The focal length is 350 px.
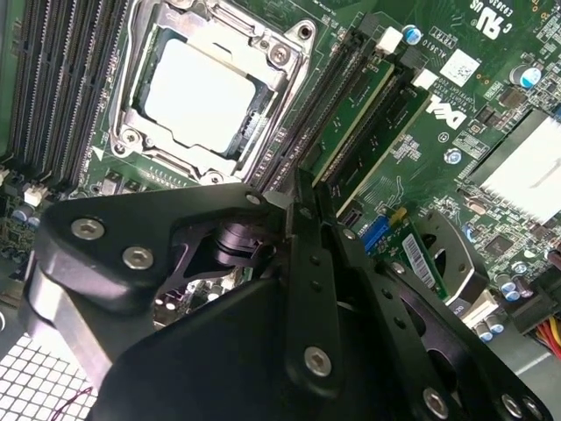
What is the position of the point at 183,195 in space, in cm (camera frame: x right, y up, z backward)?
(-2.7, 0.4, -9.8)

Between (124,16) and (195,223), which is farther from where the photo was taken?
(124,16)

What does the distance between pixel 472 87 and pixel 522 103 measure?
2.5 centimetres

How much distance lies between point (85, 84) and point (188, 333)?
148 mm

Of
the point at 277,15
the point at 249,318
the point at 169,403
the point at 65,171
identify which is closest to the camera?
the point at 169,403

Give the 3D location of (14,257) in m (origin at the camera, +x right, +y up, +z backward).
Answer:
(-0.174, -0.032, -0.225)

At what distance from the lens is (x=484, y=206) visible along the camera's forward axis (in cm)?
18.4

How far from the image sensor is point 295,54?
15.0 cm

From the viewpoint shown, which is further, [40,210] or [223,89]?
[40,210]

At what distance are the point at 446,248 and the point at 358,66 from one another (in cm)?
8.7

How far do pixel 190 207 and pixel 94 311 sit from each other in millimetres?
36

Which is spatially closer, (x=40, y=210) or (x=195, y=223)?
(x=195, y=223)

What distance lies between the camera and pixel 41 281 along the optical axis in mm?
69

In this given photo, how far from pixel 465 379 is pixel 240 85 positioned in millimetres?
135

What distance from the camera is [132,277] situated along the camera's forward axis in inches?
2.61

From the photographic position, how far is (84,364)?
0.07 m

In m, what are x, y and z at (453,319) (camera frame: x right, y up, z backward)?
(0.052, -0.033, -0.103)

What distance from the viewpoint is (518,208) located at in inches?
6.92

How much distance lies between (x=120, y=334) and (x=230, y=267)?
0.04m

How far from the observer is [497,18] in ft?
0.46

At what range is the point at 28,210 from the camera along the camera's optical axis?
0.657 feet

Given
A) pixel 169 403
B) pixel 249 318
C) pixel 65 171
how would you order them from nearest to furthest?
1. pixel 169 403
2. pixel 249 318
3. pixel 65 171

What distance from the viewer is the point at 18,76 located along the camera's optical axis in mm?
162
